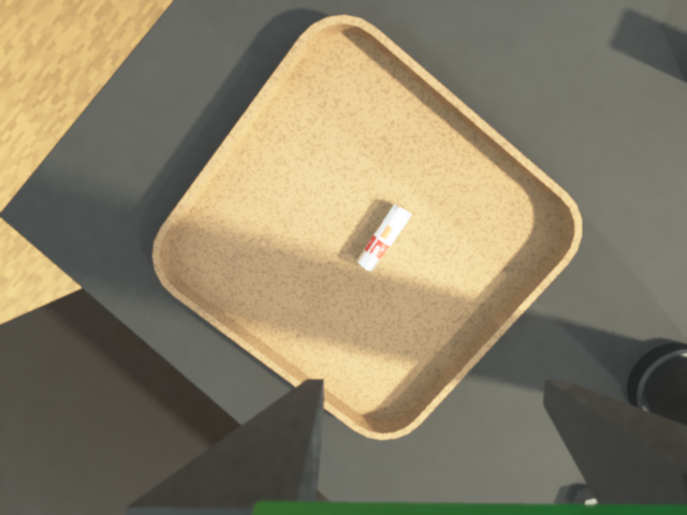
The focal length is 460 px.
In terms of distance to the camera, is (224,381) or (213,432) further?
(213,432)

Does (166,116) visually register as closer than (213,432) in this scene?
Yes

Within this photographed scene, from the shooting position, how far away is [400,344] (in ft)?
1.53

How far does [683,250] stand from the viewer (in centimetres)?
44.6

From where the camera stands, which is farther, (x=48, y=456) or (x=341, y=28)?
(x=48, y=456)

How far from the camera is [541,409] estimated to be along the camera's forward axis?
1.575 ft

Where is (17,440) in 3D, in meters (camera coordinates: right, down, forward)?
(-0.424, 0.238, 0.604)

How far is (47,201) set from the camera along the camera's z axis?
17.64 inches

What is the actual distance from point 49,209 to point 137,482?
453mm

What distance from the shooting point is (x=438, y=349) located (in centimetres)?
46.6

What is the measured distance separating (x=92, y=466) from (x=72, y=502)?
6.4 cm

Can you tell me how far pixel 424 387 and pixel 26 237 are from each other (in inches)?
16.67

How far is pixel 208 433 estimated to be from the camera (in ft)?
2.93

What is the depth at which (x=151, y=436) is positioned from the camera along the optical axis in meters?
0.78

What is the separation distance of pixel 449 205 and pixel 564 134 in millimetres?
122

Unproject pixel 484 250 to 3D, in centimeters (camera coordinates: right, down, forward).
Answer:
(13.6, -0.7, 44.7)

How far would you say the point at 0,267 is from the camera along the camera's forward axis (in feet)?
3.80
